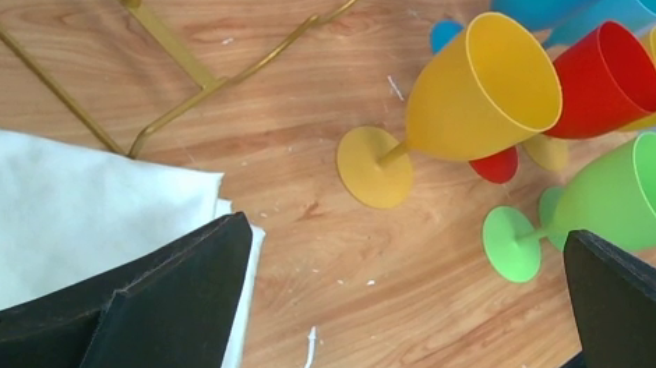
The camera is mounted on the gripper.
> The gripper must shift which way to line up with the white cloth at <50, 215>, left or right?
Left
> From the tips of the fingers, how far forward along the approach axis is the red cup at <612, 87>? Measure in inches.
9.0 inches
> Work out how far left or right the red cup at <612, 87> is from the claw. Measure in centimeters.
Right by 14.8 centimeters
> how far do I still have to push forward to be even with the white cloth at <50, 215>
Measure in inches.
3.4 inches
